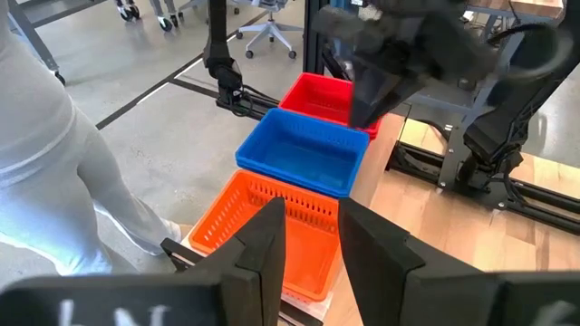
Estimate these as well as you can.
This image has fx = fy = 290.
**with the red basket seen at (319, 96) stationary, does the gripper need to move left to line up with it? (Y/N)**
N

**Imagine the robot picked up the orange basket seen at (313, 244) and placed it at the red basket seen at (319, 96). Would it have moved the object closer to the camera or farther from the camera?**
farther

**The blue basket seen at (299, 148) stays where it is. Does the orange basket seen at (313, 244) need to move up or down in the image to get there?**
up

